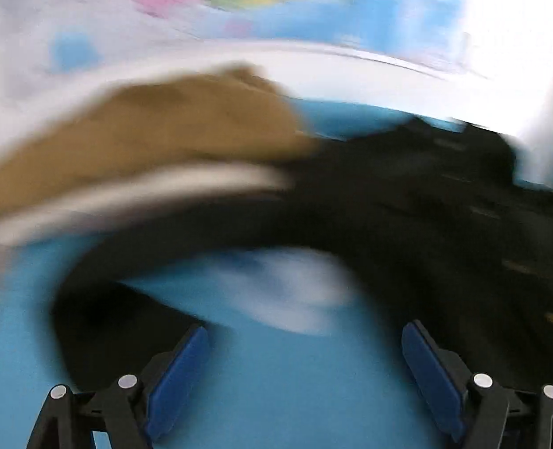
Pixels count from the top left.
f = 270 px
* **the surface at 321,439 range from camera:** 119 mm
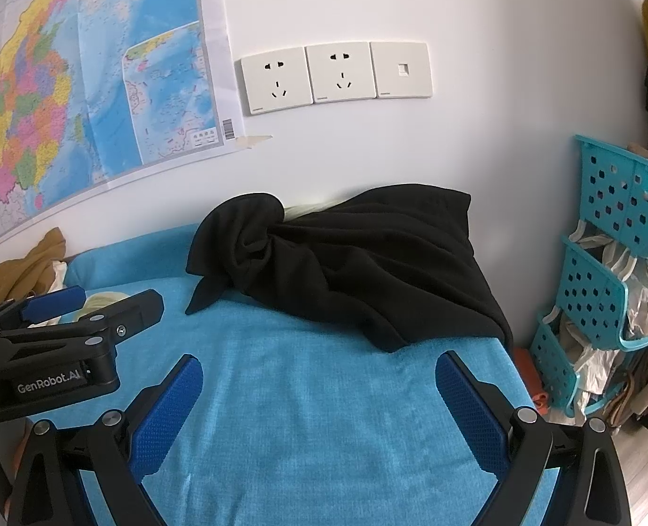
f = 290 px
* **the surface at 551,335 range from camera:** 519 mm
